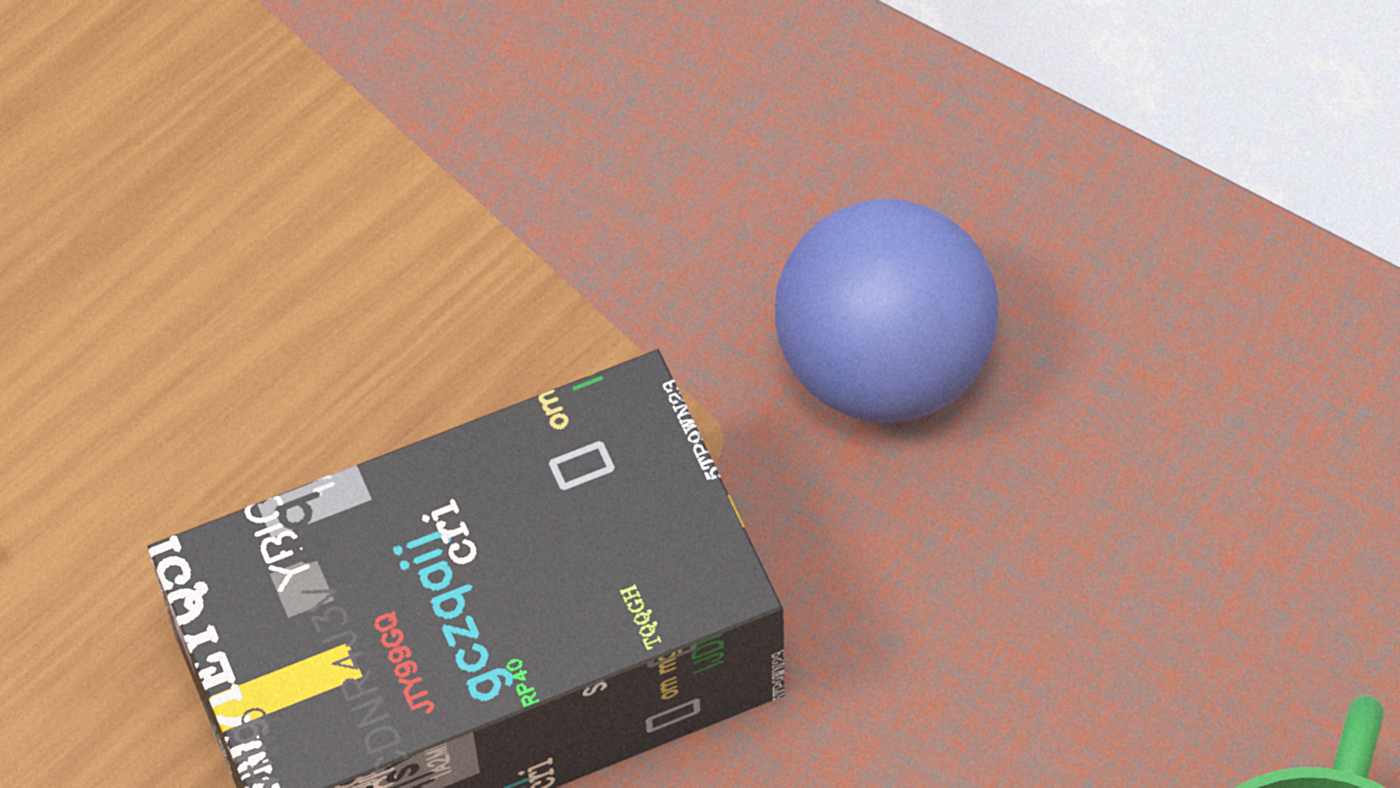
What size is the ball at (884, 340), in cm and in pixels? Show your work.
True size ≈ 6.5 cm
Opposite edges: (879, 421), (893, 199)
Apparent size = sqrt((893 - 879)^2 + (421 - 199)^2) = 222 px
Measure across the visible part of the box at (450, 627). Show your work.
True size ≈ 15.9 cm
Opposite edges: (210, 720), (739, 517)
Apparent size = sqrt((739 - 210)^2 + (720 - 517)^2) = 567 px
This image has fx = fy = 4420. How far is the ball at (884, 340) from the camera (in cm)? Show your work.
Depth = focal length * true size / apparent size = 4420 * 6.5 / 222 = 129.4 cm
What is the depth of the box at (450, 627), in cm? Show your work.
Depth = focal length * true size / apparent size = 4420 * 15.9 / 567 = 123.9 cm
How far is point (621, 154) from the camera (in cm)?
138.4
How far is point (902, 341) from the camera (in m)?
1.29
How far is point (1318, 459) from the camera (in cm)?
133.0
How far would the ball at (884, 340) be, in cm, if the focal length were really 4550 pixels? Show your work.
Depth = focal length * true size / apparent size = 4550 * 6.5 / 222 = 133.2 cm
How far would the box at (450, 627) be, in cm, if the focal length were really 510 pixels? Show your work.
Depth = focal length * true size / apparent size = 510 * 15.9 / 567 = 14.3 cm
